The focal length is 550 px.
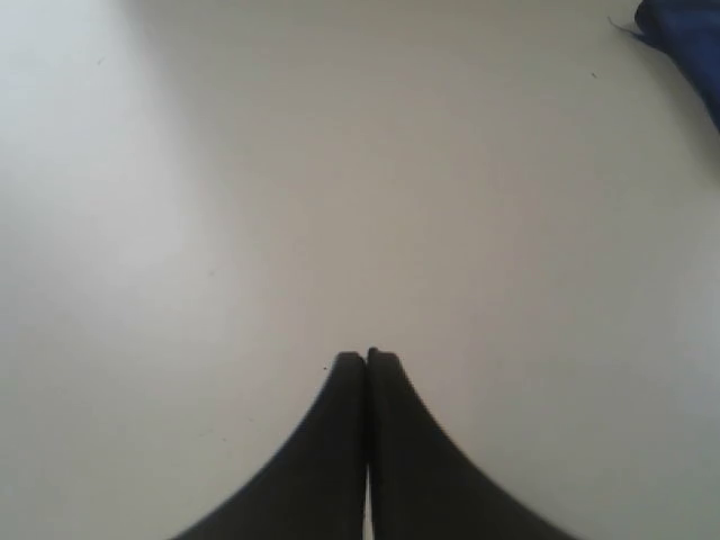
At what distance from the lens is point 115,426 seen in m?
0.23

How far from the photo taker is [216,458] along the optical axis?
0.22 m

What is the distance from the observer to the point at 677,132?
0.33 metres

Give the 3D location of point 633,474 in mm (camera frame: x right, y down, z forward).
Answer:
(100, 83, 202)

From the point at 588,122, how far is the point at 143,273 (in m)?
0.28

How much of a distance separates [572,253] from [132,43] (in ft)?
1.25

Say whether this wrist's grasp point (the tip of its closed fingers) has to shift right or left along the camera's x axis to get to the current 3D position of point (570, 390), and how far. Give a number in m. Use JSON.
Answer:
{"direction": "right", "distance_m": 0.084}

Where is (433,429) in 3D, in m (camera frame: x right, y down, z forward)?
(0.012, 0.029, 0.086)

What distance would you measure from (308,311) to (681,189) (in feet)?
0.69

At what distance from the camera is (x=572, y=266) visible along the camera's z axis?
0.27 m

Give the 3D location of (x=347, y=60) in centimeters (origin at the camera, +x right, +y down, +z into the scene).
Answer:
(-0.8, -13.9, 41.7)

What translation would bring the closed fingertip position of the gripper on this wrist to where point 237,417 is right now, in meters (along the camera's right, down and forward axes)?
(-0.051, 0.039, 0.108)

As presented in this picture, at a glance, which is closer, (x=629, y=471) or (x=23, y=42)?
(x=629, y=471)

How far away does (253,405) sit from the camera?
230 mm

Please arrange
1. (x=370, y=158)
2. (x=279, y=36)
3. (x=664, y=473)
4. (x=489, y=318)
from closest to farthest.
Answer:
(x=664, y=473), (x=489, y=318), (x=370, y=158), (x=279, y=36)

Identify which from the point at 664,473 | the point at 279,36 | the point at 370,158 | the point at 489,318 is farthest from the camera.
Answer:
the point at 279,36

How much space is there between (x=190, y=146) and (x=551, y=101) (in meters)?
0.23

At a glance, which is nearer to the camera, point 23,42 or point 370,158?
point 370,158

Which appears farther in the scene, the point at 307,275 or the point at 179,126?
the point at 179,126

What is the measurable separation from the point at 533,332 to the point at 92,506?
18.9 centimetres

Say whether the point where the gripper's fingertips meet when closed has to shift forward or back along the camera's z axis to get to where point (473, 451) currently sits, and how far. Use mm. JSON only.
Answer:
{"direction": "forward", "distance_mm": 92}

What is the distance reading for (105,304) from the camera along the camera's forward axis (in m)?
0.27

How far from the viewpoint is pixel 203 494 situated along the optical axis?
20.8 centimetres

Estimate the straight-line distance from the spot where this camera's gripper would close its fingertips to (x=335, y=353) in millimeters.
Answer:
126

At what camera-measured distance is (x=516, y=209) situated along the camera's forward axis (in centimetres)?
29.7

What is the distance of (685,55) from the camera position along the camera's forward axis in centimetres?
36.7
